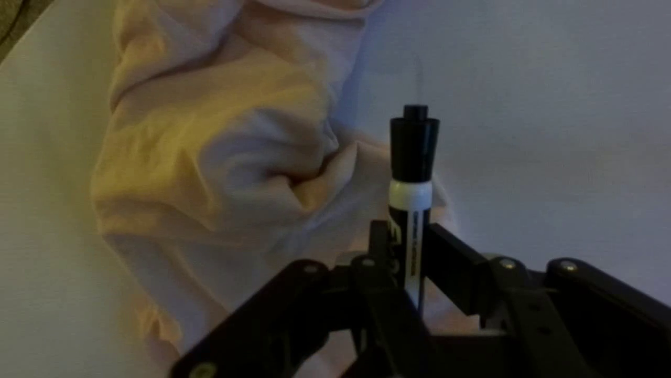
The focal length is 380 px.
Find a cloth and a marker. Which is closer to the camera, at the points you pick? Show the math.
Cloth: pixel (238, 185), depth ≈ 17.0 cm
Marker: pixel (413, 127), depth ≈ 13.4 cm
Depths: 13.4 < 17.0
Answer: marker
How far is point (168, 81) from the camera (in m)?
0.19
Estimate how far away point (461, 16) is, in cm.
18.2
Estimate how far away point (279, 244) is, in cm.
23.5
